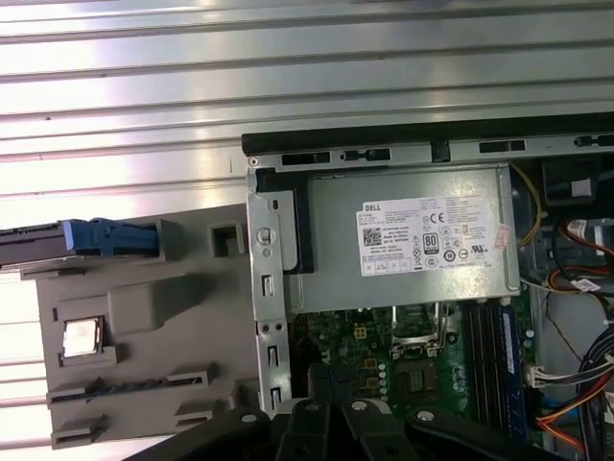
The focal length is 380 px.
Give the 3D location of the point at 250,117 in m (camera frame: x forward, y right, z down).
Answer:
(0.384, -0.054, -0.118)

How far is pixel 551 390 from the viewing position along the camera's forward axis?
0.34m

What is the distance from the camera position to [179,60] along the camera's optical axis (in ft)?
1.26

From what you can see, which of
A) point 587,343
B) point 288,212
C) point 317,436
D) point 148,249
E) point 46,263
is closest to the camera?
point 317,436

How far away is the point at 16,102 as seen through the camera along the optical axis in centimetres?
38.0

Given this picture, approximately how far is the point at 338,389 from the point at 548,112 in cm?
39.9

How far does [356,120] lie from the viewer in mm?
387

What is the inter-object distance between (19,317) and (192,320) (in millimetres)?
172

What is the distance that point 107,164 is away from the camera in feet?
1.24

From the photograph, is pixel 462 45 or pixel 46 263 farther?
pixel 462 45

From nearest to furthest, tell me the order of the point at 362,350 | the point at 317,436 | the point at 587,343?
the point at 317,436 < the point at 362,350 < the point at 587,343

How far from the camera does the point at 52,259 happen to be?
0.22m

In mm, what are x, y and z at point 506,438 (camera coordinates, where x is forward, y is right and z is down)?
(95, 51, 51)

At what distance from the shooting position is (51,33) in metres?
0.38

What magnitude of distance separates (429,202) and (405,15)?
271 millimetres

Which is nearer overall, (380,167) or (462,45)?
(380,167)

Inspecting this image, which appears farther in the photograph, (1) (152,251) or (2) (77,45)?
(2) (77,45)

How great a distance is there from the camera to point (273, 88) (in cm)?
38.6

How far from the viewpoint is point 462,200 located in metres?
0.22

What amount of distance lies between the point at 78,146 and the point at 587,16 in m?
0.55

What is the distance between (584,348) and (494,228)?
26.2cm

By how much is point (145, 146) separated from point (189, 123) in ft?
0.16

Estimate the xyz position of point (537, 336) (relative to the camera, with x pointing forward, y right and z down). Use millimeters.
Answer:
(373, 230, 100)
